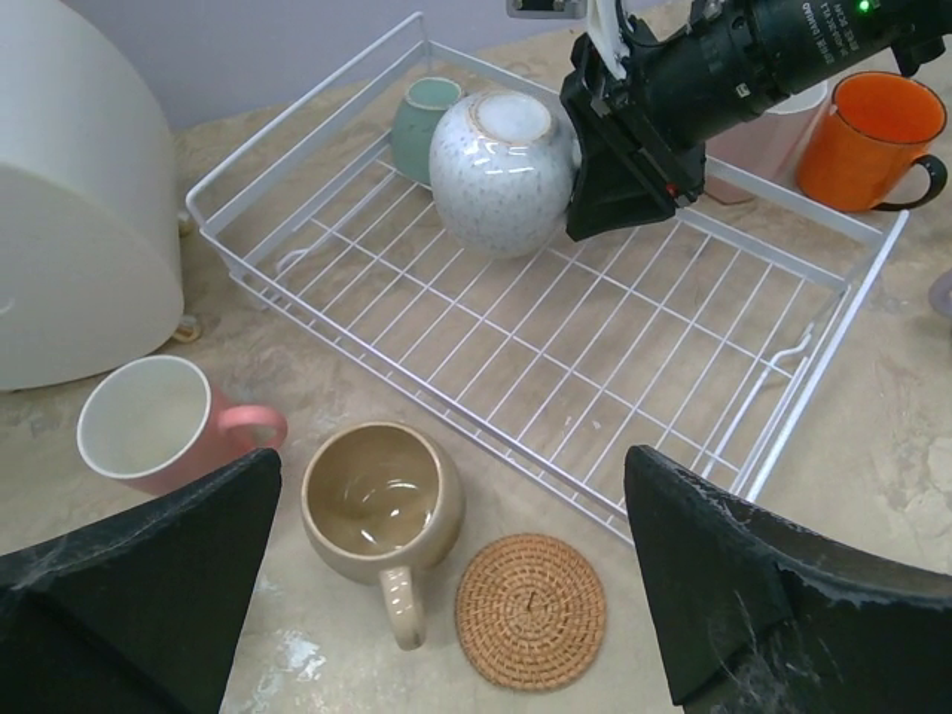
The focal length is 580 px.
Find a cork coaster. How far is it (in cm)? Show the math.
Position in the image: (530, 598)
Edges: (455, 612), (604, 612)
Size in pixels = 604 - 455 = 149 px
Actual size ≈ 9.8 cm
Depth = focal length · actual size / size in pixels = 580 · 9.8 / 149 = 38.1 cm
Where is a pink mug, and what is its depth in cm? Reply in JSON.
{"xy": [156, 427], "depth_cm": 39.7}
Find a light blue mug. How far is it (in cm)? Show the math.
Position in the image: (432, 95)
Edges: (403, 173), (439, 78)
Size in pixels = √((439 - 403)² + (173 - 78)²) = 102 px
Actual size ≈ 8.3 cm
Depth = focal length · actual size / size in pixels = 580 · 8.3 / 102 = 47.2 cm
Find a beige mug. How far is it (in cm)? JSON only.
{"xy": [381, 491], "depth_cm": 39.7}
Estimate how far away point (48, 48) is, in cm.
35.4
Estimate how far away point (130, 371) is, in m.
0.368
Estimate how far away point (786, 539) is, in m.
0.085
